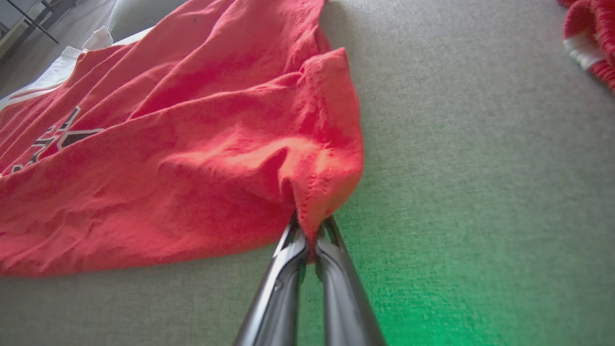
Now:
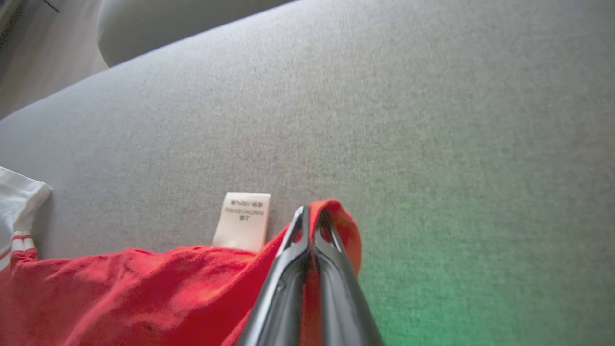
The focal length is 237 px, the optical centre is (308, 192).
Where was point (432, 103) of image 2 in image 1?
out of view
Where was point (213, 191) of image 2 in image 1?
hidden
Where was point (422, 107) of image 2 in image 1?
out of view
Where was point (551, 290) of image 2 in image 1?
[500, 64]
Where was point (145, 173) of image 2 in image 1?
hidden
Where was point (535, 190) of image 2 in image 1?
[478, 17]
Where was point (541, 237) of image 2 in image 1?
[486, 38]
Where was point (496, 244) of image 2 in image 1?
[456, 47]
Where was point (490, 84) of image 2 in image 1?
out of view
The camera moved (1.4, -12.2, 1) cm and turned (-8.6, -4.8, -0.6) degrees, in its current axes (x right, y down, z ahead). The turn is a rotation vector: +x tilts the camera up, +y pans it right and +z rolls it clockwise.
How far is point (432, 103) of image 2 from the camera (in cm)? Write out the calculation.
Match in image 1: out of view, so can't triangulate
Depth ~ 12.8 cm
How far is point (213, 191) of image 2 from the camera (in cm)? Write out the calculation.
Match in image 1: hidden, so can't triangulate
Depth ~ 15.9 cm
